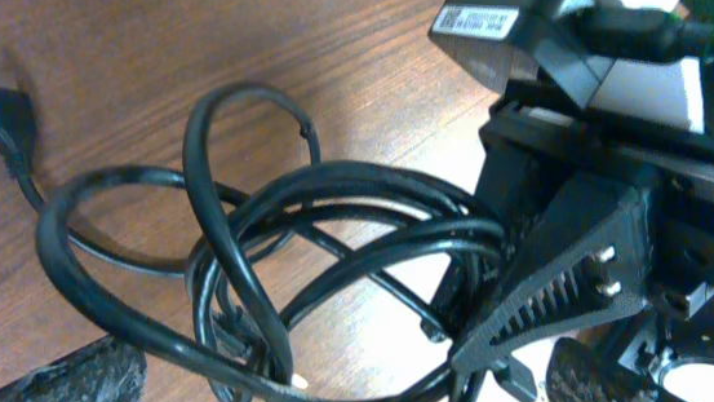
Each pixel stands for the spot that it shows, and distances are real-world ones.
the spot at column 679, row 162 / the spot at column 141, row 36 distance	10.3 in
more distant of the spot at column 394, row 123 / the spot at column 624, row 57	The spot at column 394, row 123
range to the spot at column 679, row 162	5.0 in
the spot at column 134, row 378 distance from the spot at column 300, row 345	7.2 in
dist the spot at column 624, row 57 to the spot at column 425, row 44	9.3 in
